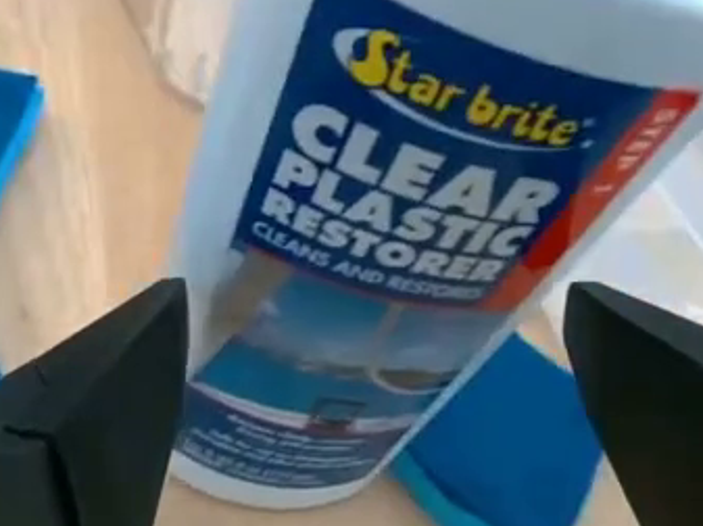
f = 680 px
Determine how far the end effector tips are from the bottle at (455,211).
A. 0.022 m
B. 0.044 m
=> A
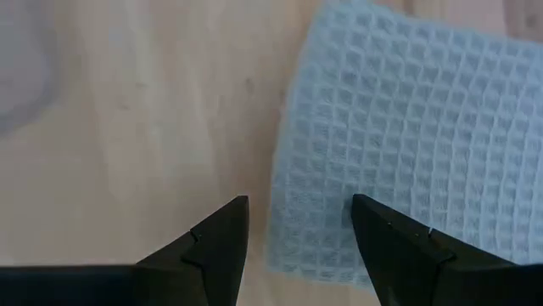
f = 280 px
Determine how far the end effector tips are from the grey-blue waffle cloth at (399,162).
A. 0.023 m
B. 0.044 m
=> B
